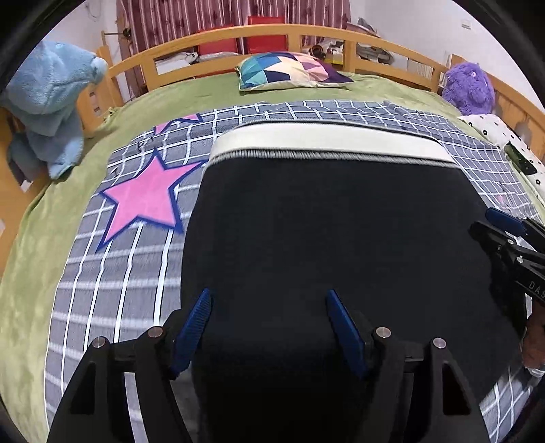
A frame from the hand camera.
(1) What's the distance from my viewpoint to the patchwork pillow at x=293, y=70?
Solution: Approx. 19.2 inches.
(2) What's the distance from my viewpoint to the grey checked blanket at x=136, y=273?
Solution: Approx. 6.6 inches.
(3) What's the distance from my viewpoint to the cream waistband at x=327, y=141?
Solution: Approx. 6.0 inches.
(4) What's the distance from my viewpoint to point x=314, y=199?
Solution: Approx. 5.4 inches.
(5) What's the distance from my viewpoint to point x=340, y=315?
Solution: Approx. 3.4 inches.
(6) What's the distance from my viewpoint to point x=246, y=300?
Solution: Approx. 4.2 inches.
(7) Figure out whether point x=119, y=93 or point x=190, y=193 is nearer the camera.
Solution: Point x=190, y=193.
